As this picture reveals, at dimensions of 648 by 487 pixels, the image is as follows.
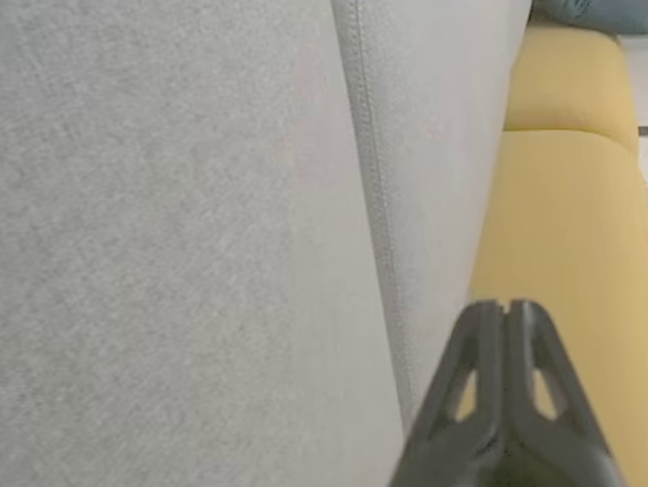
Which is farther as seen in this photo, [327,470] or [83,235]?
[327,470]

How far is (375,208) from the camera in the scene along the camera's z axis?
2.224 ft

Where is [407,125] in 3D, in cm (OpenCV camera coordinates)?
(7.6, -10.6, 67.7)

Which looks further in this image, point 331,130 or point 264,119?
point 331,130

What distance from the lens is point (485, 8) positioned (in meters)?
1.111

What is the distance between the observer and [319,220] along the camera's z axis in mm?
364

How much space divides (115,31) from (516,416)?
0.177 meters

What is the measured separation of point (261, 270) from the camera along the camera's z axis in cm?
29.8

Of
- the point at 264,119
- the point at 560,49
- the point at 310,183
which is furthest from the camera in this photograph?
the point at 560,49

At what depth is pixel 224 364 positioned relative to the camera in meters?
0.271

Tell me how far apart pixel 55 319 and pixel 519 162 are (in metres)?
1.449

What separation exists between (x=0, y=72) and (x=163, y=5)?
0.073m

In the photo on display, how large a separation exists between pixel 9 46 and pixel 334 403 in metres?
0.235

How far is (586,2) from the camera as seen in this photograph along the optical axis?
2.345 metres

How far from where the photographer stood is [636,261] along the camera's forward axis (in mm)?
1194

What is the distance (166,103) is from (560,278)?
1018mm

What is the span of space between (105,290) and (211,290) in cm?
5.2

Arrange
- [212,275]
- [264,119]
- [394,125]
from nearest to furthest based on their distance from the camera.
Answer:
[212,275]
[264,119]
[394,125]

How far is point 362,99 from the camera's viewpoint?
0.629m

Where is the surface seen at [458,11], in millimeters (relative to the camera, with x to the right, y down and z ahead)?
(156, -273, 870)

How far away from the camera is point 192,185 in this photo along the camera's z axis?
0.253m

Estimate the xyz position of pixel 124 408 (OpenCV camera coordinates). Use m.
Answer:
(-0.053, 0.045, 0.220)

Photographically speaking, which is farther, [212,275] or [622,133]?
[622,133]
